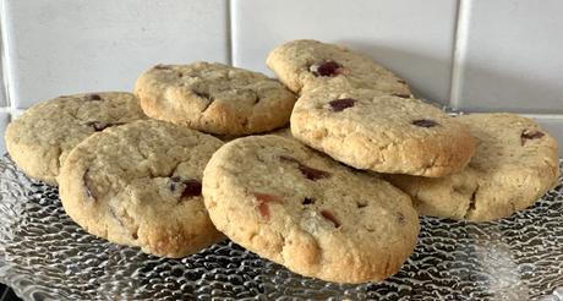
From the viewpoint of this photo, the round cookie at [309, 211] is 42.3 cm away.
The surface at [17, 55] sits 53.9 cm from the camera.
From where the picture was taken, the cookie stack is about 44.0 cm away.
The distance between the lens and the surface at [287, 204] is 42.3 cm.
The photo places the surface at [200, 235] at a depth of 43.7 cm.
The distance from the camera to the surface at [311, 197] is 43.1 cm.
